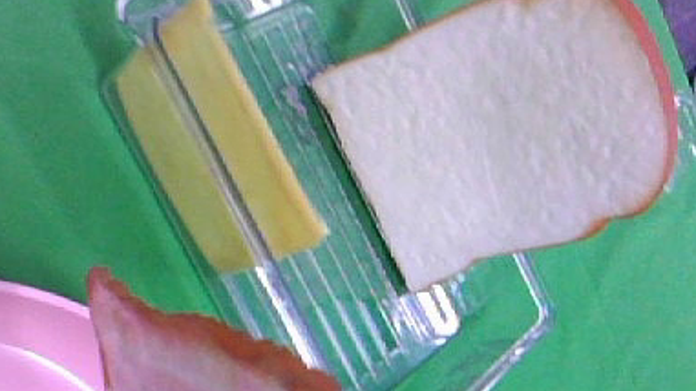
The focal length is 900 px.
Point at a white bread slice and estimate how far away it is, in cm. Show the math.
Position in the image: (508, 126)
Endpoints: (366, 193), (662, 58)
Apparent span = sqrt((662 - 366)^2 + (193 - 58)^2) = 325 px
Actual span: about 13.2 cm
Distance from the camera = focal length * actual span / apparent span = 900 * 13.2 / 325 = 36.6 cm
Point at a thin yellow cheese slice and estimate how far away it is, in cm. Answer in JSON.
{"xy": [282, 209], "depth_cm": 29.7}
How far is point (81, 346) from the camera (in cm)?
28.9
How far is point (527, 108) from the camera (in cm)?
35.6
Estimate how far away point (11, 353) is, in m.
0.284
